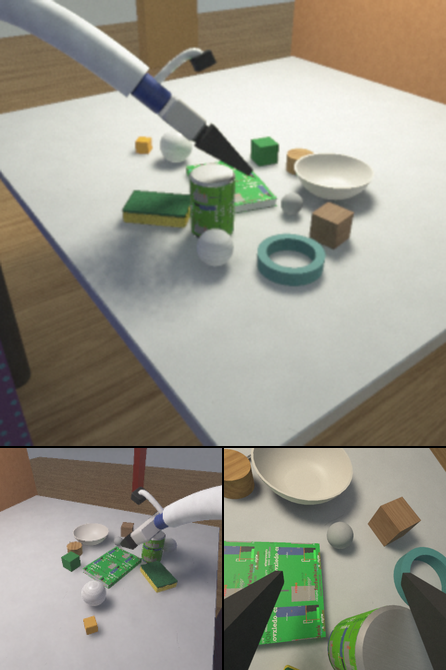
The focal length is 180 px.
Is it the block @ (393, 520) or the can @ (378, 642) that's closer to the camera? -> the can
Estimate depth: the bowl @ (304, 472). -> 32.5 cm
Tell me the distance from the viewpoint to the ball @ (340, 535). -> 25.4 cm
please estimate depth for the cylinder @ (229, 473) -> 25.0 cm
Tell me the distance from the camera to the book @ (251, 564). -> 23.1 cm
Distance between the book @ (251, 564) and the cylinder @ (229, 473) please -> 12.8 cm
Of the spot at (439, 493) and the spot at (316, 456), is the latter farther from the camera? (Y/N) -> N
